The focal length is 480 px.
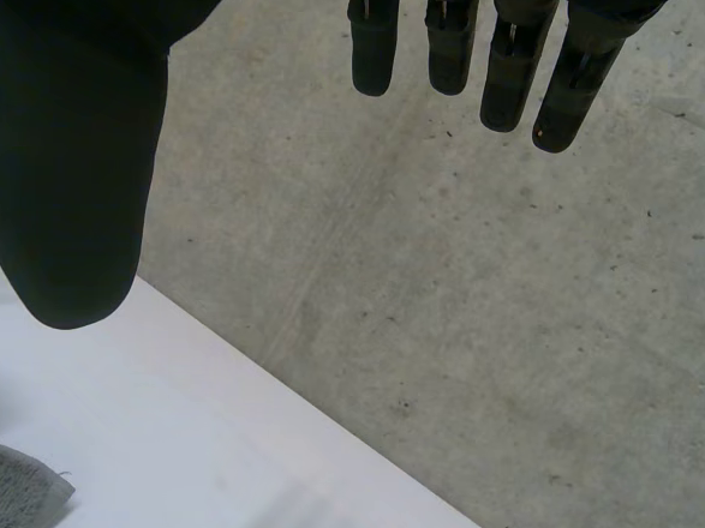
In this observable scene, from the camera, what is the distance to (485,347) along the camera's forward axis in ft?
2.023

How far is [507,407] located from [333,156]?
41.8cm

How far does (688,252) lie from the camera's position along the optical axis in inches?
21.49

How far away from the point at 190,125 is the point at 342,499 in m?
0.600

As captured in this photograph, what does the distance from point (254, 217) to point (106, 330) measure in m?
0.261

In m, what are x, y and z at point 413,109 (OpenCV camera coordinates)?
(0.085, -0.214, 0.653)

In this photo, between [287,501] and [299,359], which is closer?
[287,501]

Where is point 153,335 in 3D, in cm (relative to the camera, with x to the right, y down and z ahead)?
(-26.4, 9.5, 62.8)

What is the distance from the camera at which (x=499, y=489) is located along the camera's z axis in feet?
1.994

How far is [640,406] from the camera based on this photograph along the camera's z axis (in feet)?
1.833

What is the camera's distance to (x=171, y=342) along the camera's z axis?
0.636 m

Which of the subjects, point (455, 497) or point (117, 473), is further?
point (455, 497)

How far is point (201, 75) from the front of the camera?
2.504 feet

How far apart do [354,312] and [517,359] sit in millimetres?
224

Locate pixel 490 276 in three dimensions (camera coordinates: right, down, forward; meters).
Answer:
(0.180, 0.016, 0.616)

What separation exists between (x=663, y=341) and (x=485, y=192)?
10.85 inches

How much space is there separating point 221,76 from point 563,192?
0.544 metres

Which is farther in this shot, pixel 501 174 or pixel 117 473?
pixel 501 174

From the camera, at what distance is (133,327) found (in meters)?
0.621

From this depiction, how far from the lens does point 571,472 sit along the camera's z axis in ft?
1.909

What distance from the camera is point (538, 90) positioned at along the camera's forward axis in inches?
23.65
